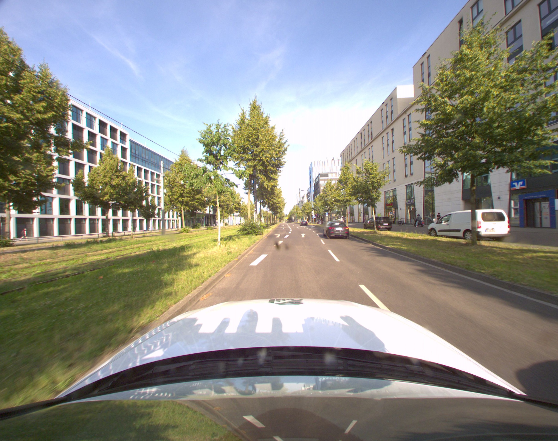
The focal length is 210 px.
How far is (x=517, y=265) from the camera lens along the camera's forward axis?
5.78 meters

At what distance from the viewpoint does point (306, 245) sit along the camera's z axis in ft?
41.9

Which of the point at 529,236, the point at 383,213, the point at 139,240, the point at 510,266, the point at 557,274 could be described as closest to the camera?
the point at 557,274

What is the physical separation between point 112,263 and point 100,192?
26796 mm

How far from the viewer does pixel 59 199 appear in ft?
115

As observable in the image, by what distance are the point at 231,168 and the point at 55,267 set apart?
738 cm

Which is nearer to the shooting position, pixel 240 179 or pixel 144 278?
pixel 144 278

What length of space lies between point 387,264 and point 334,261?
1767mm

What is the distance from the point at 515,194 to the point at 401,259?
2158cm

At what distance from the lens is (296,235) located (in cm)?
2161

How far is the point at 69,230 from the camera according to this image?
3674 centimetres

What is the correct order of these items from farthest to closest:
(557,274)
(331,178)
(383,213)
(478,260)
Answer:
(383,213) → (331,178) → (478,260) → (557,274)

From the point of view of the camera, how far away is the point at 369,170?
19774 mm

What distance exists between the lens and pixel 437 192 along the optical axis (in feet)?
96.8

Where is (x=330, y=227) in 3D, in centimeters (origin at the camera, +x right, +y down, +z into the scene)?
(370, 66, 1631)

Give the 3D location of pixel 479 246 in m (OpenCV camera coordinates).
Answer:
(8.44, 1.17, 8.96)

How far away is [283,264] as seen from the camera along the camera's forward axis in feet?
24.1

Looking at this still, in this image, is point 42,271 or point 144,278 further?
point 42,271

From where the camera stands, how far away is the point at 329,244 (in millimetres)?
13187

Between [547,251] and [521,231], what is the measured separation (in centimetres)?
1211

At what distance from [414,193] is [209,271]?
37603 mm

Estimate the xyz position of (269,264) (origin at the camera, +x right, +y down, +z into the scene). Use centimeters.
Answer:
(-45, 156, 724)

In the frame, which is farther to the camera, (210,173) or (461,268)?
(210,173)
